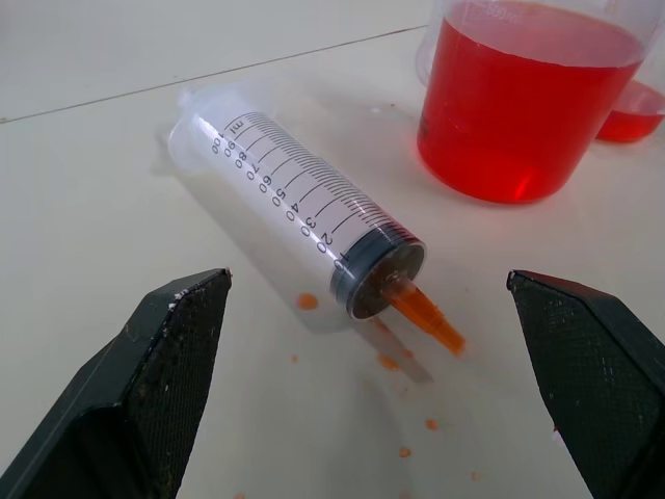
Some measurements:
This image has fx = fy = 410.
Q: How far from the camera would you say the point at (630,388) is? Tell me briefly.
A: In camera coordinates, the point at (630,388) has a depth of 6.1 cm.
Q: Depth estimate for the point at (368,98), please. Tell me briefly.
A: Looking through the camera, the point at (368,98) is about 26.5 cm away.
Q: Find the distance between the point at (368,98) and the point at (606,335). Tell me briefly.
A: Measured in 3D, the distance from the point at (368,98) to the point at (606,335) is 23.0 cm.
